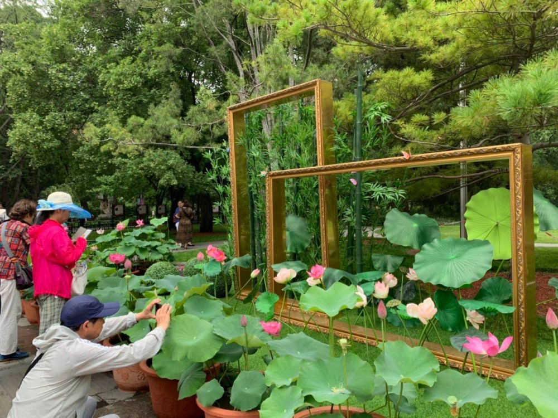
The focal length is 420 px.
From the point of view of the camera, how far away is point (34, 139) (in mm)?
9656

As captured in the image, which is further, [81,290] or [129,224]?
[129,224]

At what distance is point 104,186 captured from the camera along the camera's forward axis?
10102 millimetres

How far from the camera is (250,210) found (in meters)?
4.46

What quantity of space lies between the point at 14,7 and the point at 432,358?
669 inches

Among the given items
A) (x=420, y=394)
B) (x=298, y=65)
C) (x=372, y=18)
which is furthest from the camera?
(x=298, y=65)

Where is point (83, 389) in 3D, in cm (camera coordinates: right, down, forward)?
(-78, 72, 167)

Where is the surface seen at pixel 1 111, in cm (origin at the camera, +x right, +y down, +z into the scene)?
(-870, -305, 1317)

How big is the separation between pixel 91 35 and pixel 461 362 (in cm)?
1249

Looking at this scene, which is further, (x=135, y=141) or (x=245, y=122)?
(x=135, y=141)

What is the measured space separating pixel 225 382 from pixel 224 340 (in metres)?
0.40

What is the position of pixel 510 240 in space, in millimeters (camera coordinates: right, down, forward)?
(1366, 186, 2477)

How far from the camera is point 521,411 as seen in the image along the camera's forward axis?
2.06 metres

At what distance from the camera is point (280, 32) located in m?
3.76

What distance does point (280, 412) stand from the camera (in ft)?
4.44

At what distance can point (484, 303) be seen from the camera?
2.15 m

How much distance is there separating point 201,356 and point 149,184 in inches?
436

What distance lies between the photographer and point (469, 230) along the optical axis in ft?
8.93

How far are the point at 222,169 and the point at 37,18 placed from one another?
44.3 feet

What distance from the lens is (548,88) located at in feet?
6.86

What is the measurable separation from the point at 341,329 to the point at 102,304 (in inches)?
73.6

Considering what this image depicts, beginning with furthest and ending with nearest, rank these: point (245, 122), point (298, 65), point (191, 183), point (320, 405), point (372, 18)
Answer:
point (191, 183) → point (298, 65) → point (245, 122) → point (372, 18) → point (320, 405)

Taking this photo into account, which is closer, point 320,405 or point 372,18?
point 320,405
